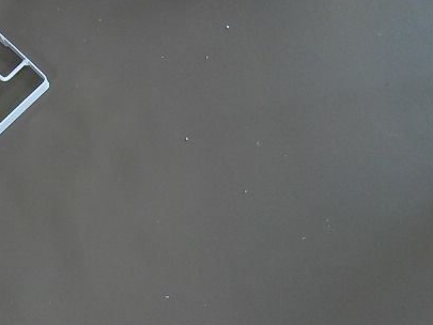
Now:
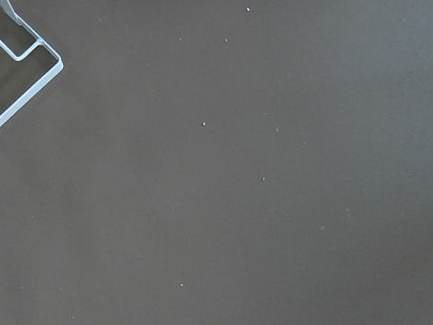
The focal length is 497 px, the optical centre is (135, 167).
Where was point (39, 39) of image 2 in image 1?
[24, 59]
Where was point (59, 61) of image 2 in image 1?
[45, 80]
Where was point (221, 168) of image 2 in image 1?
[204, 181]
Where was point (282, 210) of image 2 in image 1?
[264, 221]
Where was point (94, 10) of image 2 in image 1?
[78, 30]
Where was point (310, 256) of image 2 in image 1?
[292, 265]
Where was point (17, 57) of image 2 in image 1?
[4, 77]
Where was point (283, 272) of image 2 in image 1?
[267, 282]
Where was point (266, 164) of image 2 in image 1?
[248, 176]
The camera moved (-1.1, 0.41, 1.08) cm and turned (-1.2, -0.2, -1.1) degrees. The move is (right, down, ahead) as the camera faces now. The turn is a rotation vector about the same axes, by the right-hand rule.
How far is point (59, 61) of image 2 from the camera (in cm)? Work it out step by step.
Same point in image 1: (45, 80)
Lens distortion: small
Corrected for the turn = (45, 80) rotated by (1.2, 0.2, 1.1) degrees = (48, 68)
Shift in x = 48 - 59 = -11 px
Pixels from centre = 48 - 135 = -87 px
Depth = (focal length * move right - pixels from centre * move ahead) / shift = (497 * (-1.1) - (-87) * 1.08) / (-11) = (-546.7 - (-93.96)) / (-11) = -452.74 / (-11) = 41.2 cm
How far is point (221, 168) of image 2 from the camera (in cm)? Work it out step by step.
Same point in image 1: (204, 181)
Lens distortion: small
Corrected for the turn = (204, 181) rotated by (1.2, 0.2, 1.1) degrees = (206, 172)
Shift in x = 206 - 221 = -15 px
Pixels from centre = 206 - 135 = 71 px
Depth = (focal length * move right - pixels from centre * move ahead) / shift = (497 * (-1.1) - 71 * 1.08) / (-15) = (-546.7 - 76.68) / (-15) = -623.38 / (-15) = 41.6 cm
